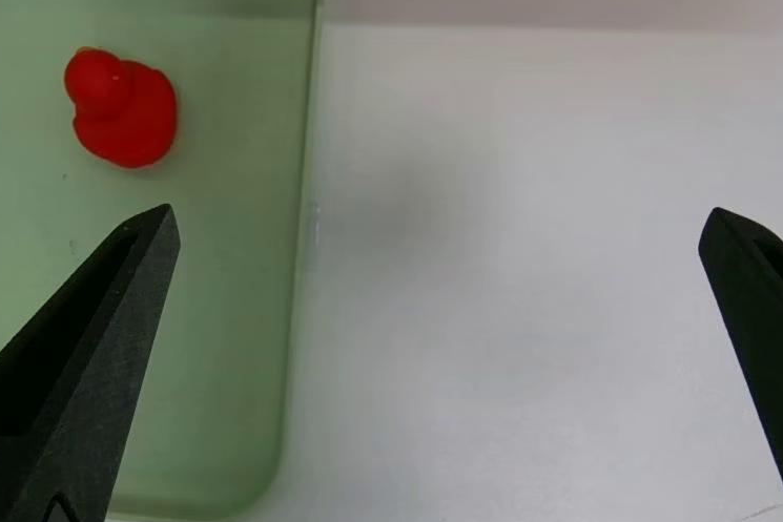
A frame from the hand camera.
- Width of the small red duck located at (123, 109) greater than 20mm?
= Yes
- Could you tell me how far apart the white table located at (540, 298) and the small red duck located at (123, 109) really are (mm)? Leave out the unit.
= 195
